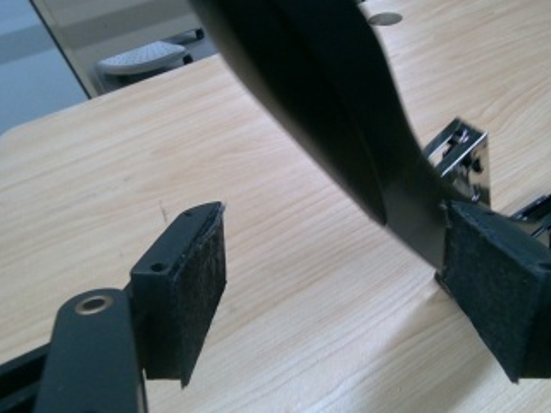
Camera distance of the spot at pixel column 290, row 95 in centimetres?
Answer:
7.8 cm
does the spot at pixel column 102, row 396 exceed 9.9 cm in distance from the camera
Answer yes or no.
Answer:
no
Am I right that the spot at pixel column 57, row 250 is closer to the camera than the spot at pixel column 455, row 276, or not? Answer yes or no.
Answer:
no
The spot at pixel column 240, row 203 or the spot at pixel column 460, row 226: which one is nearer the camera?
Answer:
the spot at pixel column 460, row 226
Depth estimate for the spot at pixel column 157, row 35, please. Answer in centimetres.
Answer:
141.6 cm
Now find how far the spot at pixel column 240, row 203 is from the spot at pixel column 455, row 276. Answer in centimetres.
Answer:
24.9 cm
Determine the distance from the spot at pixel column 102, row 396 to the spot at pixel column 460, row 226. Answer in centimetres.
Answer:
8.2 cm
